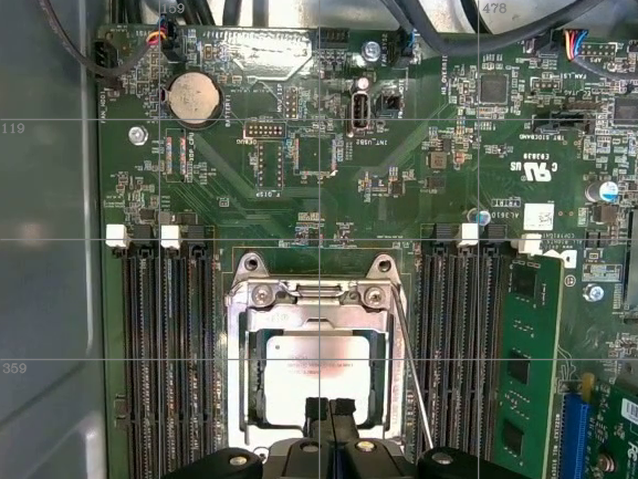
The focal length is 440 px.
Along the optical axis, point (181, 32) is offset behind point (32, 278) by 4 cm.
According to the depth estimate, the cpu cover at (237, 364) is 18 cm from the camera.
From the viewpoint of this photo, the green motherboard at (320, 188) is 18 cm away.
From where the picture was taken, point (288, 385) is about 18 cm away.
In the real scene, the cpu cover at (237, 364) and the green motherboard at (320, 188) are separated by 8 cm, point to point.
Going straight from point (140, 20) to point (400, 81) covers 11 cm.
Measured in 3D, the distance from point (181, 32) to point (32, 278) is 11 cm.
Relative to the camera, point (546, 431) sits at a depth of 16 cm.
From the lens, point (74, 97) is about 16 cm away.
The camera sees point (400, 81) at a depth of 18 cm.
